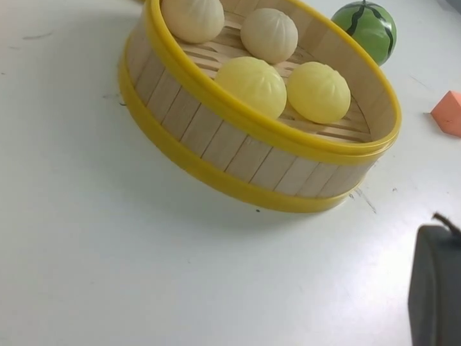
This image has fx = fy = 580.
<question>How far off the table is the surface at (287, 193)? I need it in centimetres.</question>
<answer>1.7 centimeters</answer>
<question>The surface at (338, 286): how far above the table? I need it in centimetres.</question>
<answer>0.0 centimeters</answer>
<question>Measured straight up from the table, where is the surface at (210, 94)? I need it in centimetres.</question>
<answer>6.0 centimeters</answer>
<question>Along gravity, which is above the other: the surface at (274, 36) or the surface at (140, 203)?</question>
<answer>the surface at (274, 36)</answer>
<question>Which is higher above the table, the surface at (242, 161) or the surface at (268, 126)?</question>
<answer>the surface at (268, 126)</answer>
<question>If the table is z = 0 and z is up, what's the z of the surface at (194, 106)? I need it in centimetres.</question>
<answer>4.4 centimeters</answer>
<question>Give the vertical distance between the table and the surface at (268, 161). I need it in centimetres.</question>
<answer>3.9 centimeters</answer>
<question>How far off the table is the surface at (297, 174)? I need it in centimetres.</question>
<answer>3.6 centimeters</answer>
